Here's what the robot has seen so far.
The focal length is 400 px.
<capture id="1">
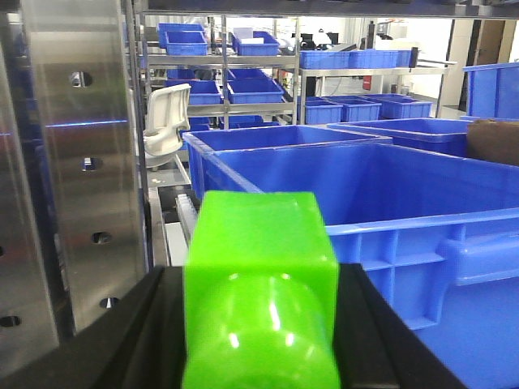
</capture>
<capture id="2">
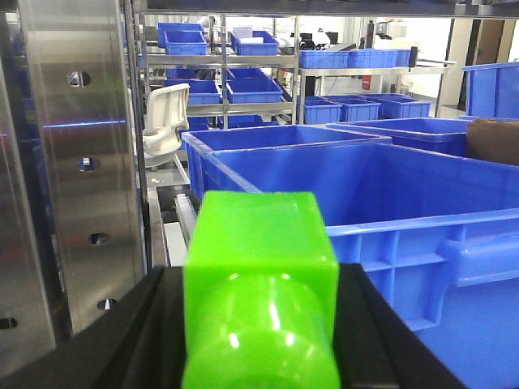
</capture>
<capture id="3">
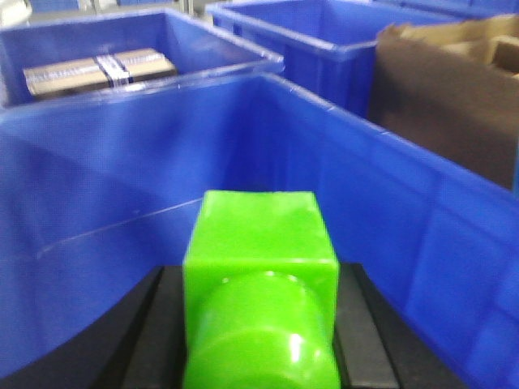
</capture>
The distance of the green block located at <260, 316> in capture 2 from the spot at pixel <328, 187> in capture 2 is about six hundred fifty-two millimetres.
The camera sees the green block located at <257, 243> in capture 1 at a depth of ninety-three millimetres.
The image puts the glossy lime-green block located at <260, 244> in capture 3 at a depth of ninety-three millimetres.
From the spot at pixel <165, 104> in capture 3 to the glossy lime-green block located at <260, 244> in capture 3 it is three hundred eighty-nine millimetres.
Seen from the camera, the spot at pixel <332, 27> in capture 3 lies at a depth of nine hundred forty-three millimetres.
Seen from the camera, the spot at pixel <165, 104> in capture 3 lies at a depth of four hundred fifty-six millimetres.
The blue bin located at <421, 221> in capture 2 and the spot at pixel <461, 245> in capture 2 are thirty-five millimetres apart.
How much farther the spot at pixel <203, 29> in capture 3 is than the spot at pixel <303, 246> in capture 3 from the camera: six hundred three millimetres.
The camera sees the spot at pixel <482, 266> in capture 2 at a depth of two hundred seventy-nine millimetres.
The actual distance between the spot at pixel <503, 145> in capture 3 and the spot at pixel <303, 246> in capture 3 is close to four hundred sixteen millimetres.
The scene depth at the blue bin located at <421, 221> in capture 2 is two hundred sixty-nine millimetres.
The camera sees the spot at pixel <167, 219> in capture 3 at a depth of four hundred ninety-eight millimetres.
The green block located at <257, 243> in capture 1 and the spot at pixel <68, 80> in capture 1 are one hundred seventy-one millimetres apart.
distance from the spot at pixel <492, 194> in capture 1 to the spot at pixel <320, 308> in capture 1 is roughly four hundred ninety-seven millimetres
